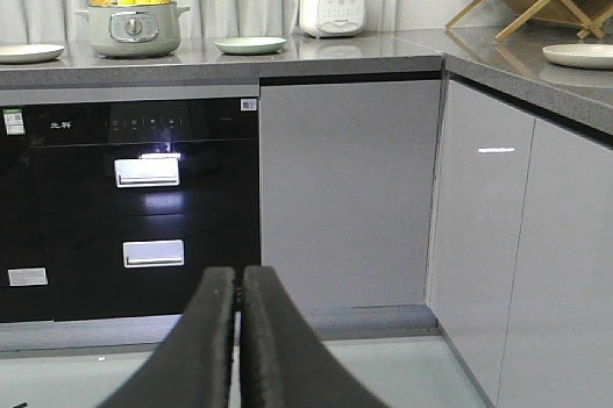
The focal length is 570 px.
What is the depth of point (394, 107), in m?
1.46
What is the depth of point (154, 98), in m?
1.43
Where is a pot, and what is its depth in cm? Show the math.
Pixel: (126, 31)
Endpoints: (131, 5), (133, 56)
Size in the image = sqrt((133 - 131)^2 + (56 - 5)^2) = 51 px
Real size ≈ 12.6 cm
Distance from the camera = focal length * real size / size in the image = 570 * 12.6 / 51 = 140.8 cm
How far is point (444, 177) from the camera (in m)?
1.47
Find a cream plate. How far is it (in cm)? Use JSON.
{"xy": [25, 52], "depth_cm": 149.0}
